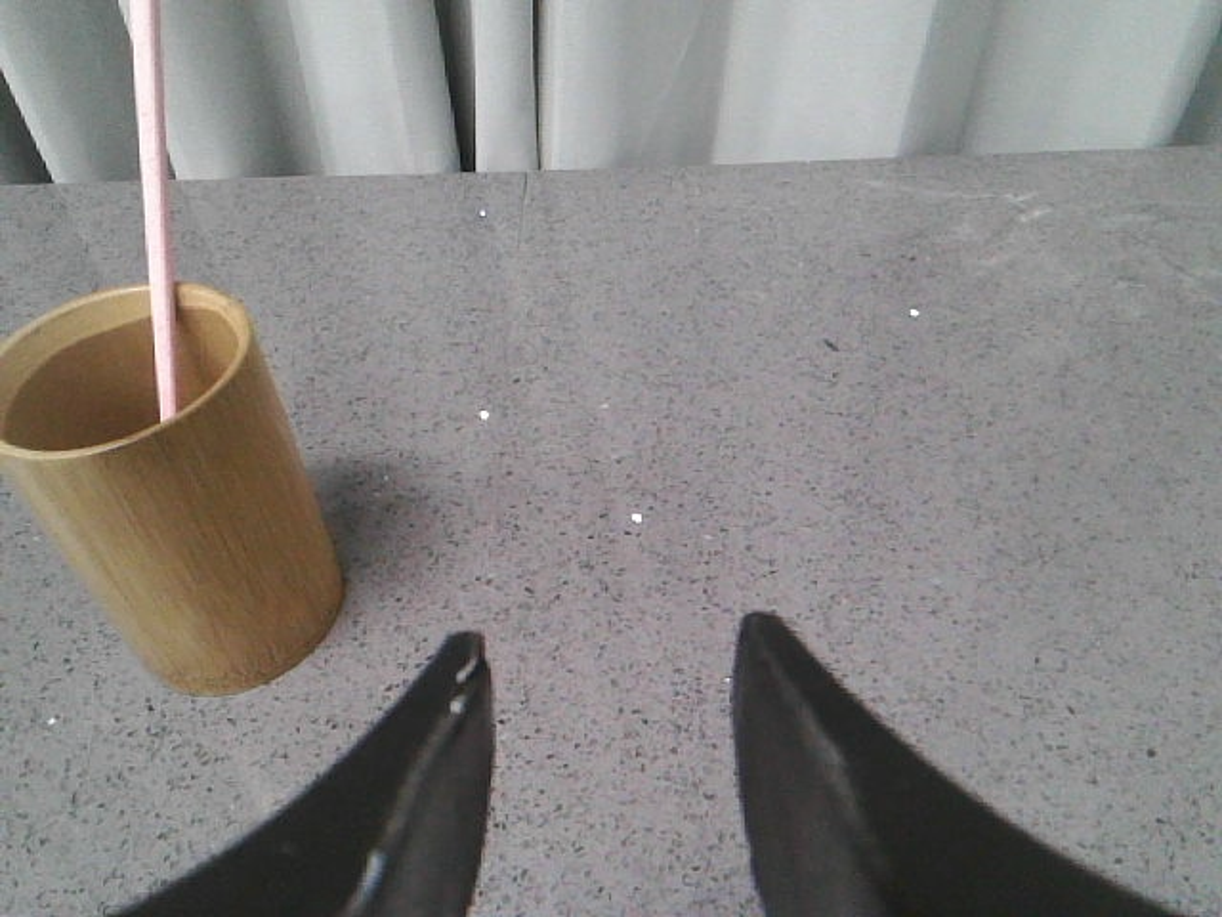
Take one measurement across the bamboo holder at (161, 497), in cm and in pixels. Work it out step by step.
Actual span ~ 14.7 cm
Edge pixels: (87, 297), (239, 693)
Span in pixels = sqrt((239 - 87)**2 + (693 - 297)**2) = 424 px
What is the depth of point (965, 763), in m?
0.32
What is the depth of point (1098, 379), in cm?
45.9
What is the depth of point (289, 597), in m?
0.33
